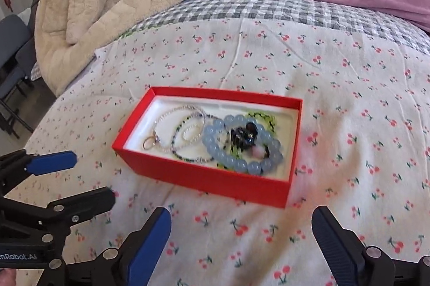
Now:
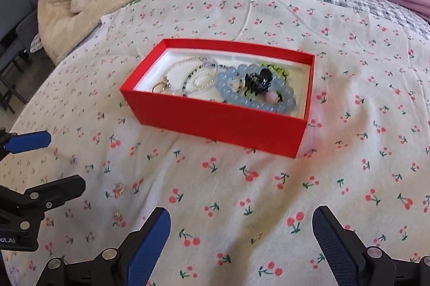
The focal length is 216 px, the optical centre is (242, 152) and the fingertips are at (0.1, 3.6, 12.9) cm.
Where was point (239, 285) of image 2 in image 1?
out of view
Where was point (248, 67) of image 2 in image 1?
[235, 118]
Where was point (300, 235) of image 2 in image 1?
out of view
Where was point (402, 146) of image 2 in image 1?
[396, 184]
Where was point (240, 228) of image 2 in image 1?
[232, 279]
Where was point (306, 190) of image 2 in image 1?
[293, 244]
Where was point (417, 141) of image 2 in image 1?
[413, 176]
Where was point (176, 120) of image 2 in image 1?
[167, 176]
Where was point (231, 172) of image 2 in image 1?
[222, 226]
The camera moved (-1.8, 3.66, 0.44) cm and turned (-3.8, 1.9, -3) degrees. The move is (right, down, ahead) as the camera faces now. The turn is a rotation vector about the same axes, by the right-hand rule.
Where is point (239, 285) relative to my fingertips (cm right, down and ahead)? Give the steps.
Same point in image 1: out of view, so can't triangulate
Depth by eye: about 14.0 cm
Right of the camera: about -0.2 cm
Down from the camera: about 10.1 cm
From the fingertips = (right, down, depth) - fingertips = (-0.2, 10.1, 14.0) - (0.1, 3.6, 12.9) = (-0.3, 6.5, 1.1) cm
Between the fingers? no
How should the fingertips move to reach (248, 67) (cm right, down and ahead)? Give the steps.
Same point in image 1: (235, 118)
Lens distortion: too large to triangulate
Depth by eye: about 20.2 cm
Right of the camera: about 0.7 cm
Down from the camera: about -8.4 cm
From the fingertips = (right, down, depth) - fingertips = (0.7, -8.4, 20.2) - (0.1, 3.6, 12.9) = (0.6, -12.0, 7.3) cm
Between the fingers? no
